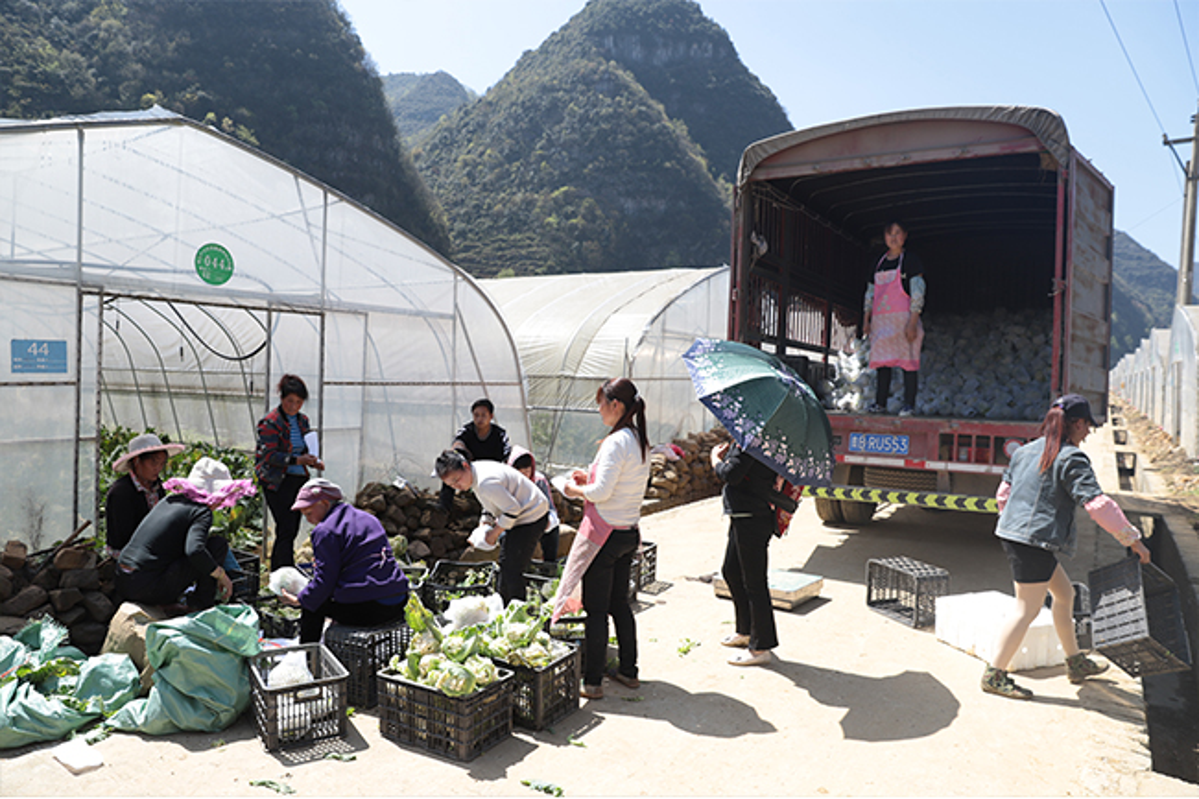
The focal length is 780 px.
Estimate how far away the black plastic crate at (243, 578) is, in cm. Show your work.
Endpoints: (244, 550), (241, 601)
Physical size ≈ 34.1 cm
Size in pixels = sqrt((244 - 241)^2 + (601 - 550)^2) = 51 px
Depth = focal length * physical size / size in pixels = 780 * 34.1 / 51 = 521.5 cm
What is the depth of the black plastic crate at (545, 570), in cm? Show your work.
Endpoints: (524, 569), (561, 569)
Physical size ≈ 27.4 cm
Size in pixels = 561 - 524 = 37 px
Depth = focal length * physical size / size in pixels = 780 * 27.4 / 37 = 577.6 cm
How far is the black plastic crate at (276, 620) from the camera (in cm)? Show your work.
Endpoints: (257, 613), (300, 613)
Physical size ≈ 26.9 cm
Size in pixels = 300 - 257 = 43 px
Depth = focal length * physical size / size in pixels = 780 * 26.9 / 43 = 488.0 cm
